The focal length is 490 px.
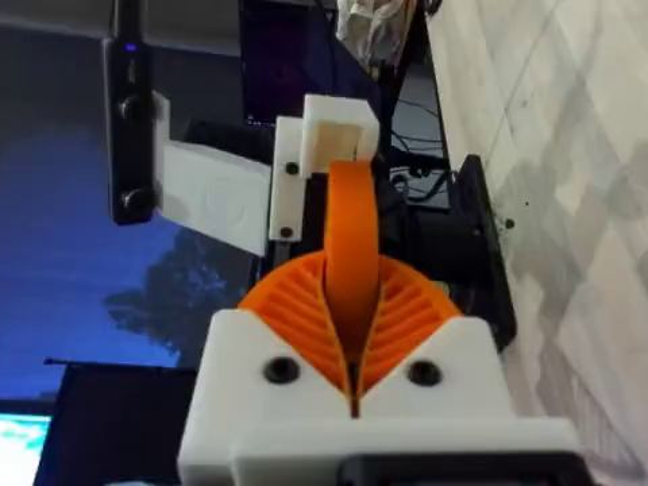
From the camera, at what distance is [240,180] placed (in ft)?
1.032

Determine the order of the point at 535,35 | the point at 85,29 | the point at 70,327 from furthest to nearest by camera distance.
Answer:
1. the point at 85,29
2. the point at 70,327
3. the point at 535,35

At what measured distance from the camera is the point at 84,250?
97.07 inches

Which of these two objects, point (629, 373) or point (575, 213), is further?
point (575, 213)

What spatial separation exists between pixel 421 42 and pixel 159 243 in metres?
1.747

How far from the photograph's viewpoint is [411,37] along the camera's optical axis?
4.171 ft

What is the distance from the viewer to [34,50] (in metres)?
2.886

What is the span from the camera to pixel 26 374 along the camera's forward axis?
2207mm

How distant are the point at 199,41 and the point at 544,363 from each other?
3.081 metres

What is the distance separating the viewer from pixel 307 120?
22.3 cm

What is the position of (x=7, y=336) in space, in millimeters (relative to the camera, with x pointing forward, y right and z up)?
(2263, -1414, -420)

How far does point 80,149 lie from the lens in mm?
2681

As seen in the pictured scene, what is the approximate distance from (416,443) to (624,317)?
20.9 cm

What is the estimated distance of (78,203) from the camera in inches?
100.72

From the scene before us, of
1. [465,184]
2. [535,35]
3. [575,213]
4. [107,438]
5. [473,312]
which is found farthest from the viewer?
[107,438]

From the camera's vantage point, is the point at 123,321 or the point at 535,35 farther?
the point at 123,321

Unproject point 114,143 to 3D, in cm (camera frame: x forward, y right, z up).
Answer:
(32.3, -13.5, 6.4)

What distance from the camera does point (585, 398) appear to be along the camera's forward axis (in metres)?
0.288

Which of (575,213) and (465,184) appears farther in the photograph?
(465,184)

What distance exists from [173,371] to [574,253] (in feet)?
5.924

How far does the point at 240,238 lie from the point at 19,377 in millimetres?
2340

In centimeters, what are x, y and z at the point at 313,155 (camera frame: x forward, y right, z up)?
(23.3, -0.5, 4.1)

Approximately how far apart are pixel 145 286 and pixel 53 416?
0.800 m
